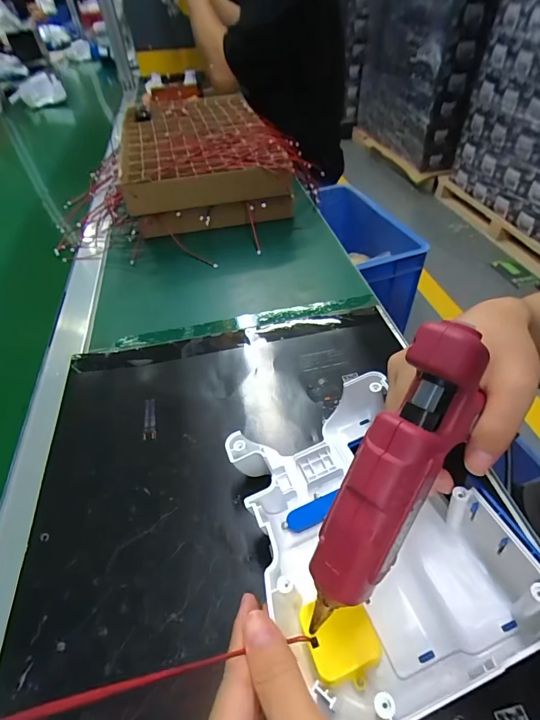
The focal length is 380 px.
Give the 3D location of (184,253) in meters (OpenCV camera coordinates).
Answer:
(-0.127, -0.158, 0.565)

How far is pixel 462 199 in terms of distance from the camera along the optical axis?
2.037 metres

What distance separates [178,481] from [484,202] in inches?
83.98

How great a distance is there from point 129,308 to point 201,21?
0.993 m

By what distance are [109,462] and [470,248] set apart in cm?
192.1

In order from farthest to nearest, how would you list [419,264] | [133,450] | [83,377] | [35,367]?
[35,367], [419,264], [83,377], [133,450]

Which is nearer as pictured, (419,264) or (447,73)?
(419,264)

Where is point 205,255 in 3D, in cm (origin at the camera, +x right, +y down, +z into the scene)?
(-9.3, -15.1, 55.1)

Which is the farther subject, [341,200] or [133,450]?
[341,200]

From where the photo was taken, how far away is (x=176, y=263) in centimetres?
55.6

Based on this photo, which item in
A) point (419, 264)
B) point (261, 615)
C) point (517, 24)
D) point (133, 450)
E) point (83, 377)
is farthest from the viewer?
point (517, 24)

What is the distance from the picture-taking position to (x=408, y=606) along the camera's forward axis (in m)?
0.225

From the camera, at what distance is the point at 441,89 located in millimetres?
1937

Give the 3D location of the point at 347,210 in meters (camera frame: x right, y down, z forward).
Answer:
(0.238, -0.456, 1.161)

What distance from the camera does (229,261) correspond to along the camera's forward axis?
538 millimetres

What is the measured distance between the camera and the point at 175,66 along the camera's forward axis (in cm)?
138.1

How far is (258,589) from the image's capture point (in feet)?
0.826

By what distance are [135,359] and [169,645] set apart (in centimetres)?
26.8

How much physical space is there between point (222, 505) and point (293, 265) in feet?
1.138

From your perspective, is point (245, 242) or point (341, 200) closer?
point (245, 242)

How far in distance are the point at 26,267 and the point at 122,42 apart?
3.077ft

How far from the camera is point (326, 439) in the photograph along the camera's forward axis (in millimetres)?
323

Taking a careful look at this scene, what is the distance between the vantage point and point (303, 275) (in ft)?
1.690
